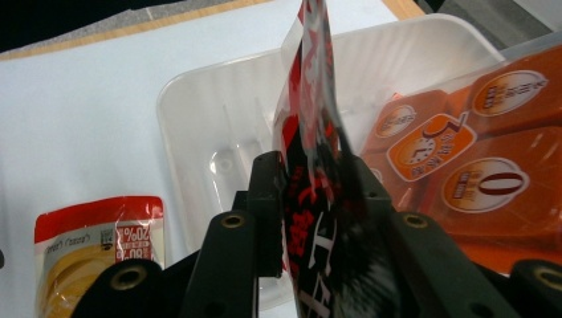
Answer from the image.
Is the orange packet located at (x=477, y=166) at less than 20 centimetres from the camera? True or false?
Answer:
true
whether the spot at pixel (x=110, y=225) is farther from the viewer than the spot at pixel (x=273, y=221)
True or false?
Answer:
true
At what distance from the camera does the spot at pixel (x=155, y=84) appear in centimetres? Digits only.
Answer:
29.0
